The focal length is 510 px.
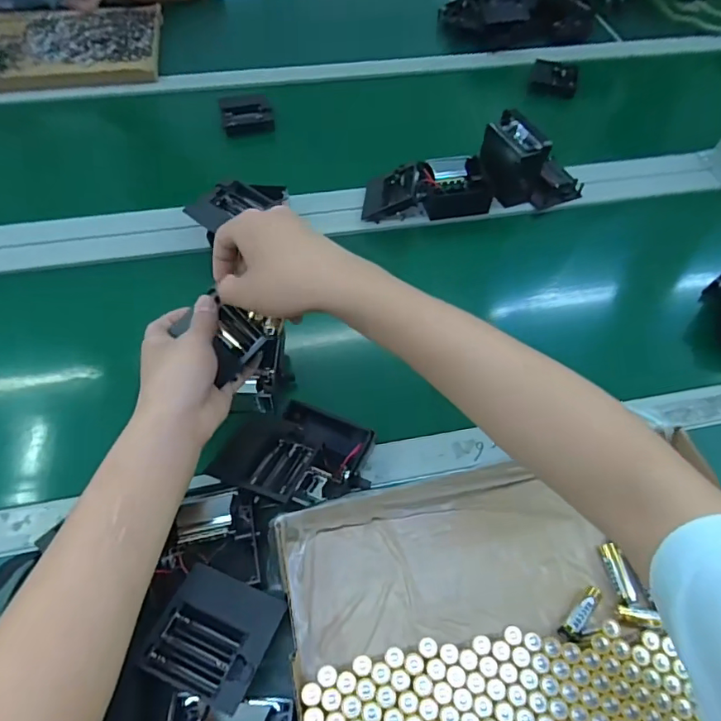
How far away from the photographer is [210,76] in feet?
3.00

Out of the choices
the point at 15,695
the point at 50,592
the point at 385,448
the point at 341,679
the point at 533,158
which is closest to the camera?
the point at 15,695

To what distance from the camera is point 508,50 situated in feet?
3.08

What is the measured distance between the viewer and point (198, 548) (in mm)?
447

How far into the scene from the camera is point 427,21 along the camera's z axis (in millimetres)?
1095

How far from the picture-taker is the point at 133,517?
0.34 metres

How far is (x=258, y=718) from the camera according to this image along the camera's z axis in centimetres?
36.9

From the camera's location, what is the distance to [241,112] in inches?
32.01

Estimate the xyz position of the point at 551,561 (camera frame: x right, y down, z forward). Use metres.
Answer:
(0.168, 0.177, 0.450)

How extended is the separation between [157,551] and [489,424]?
9.69 inches

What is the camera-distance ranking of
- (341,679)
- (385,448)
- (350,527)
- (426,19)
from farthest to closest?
(426,19), (385,448), (350,527), (341,679)

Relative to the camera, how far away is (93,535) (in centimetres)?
31.9

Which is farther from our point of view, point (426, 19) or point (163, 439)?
point (426, 19)

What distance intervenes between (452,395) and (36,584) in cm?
28.4

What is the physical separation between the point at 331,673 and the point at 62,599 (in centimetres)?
18.5

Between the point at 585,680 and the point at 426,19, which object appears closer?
the point at 585,680

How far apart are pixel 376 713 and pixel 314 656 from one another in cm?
7.3

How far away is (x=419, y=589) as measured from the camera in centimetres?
43.4

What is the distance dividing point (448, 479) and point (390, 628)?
12.9 cm

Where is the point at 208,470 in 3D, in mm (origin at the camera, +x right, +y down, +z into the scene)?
(-127, 92, 429)

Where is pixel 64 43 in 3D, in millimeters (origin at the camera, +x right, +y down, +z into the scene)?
(-544, -582, 939)

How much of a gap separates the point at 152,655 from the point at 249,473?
145 mm
